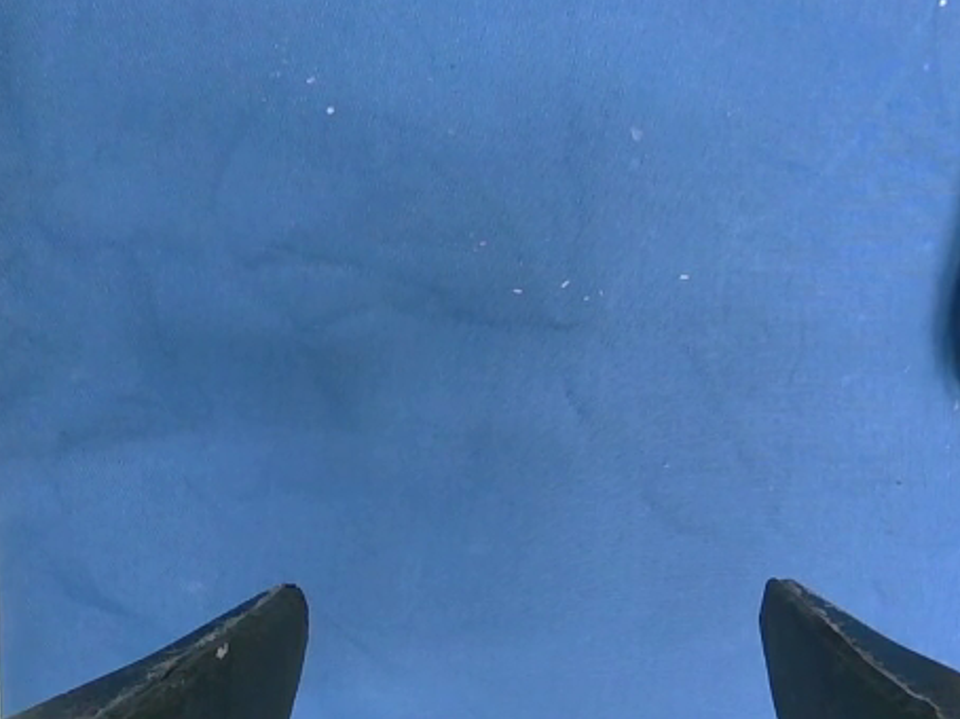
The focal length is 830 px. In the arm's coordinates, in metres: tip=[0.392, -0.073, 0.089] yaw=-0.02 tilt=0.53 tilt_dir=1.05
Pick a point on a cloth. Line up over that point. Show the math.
Cloth: at (493, 295)
Spot straight below the gripper: (469, 453)
Error right in the picture ≈ 0.007 m
Error up in the picture ≈ 0.040 m
Picture right, in the arm's axes = (cos(yaw), sin(yaw)) = (cos(-0.02), sin(-0.02)) = (1.000, -0.020)
Picture up, in the arm's axes = (-sin(yaw), cos(yaw)) = (0.020, 1.000)
Move = error right * picture right + error up * picture up = 0.007 * (1.000, -0.020) + 0.040 * (0.020, 1.000) = (0.008, 0.040) m
Target = tip + move = (0.392, -0.073) + (0.008, 0.040) = (0.400, -0.033) m
Length of the move = sqrt(0.008^2 + 0.040^2) = 0.041 m
Lined up before moving (within 0.02 m)? 0.041 >= 0.02, so no
